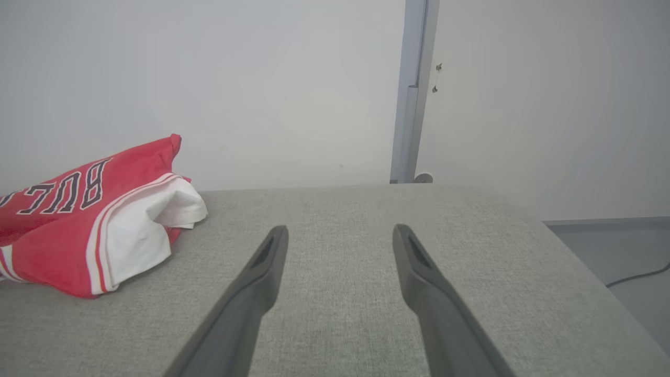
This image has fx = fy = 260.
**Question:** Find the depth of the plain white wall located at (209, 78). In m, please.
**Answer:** 0.431

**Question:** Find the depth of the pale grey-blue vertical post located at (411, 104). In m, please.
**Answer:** 0.506

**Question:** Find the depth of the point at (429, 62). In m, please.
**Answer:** 0.469

